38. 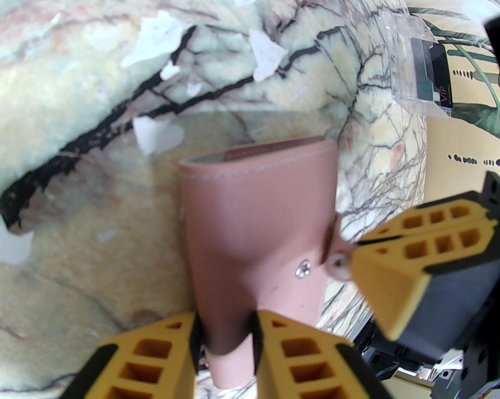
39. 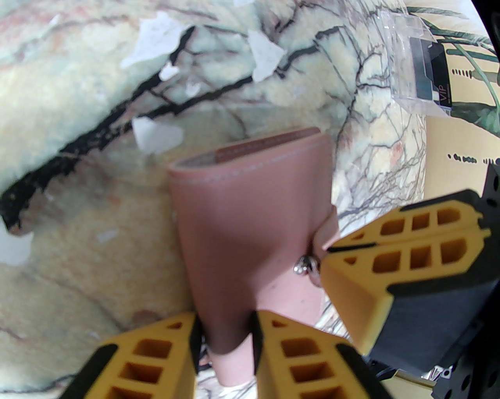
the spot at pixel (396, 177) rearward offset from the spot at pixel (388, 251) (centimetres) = 18.3
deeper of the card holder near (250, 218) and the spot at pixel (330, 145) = spot at pixel (330, 145)
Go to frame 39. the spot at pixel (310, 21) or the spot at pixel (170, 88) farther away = spot at pixel (310, 21)
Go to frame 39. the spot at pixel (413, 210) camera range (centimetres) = 8.3
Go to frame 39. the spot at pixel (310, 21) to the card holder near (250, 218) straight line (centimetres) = 11.5
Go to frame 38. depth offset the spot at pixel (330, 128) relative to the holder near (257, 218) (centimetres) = 5.7
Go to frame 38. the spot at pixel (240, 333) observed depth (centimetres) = 9.0
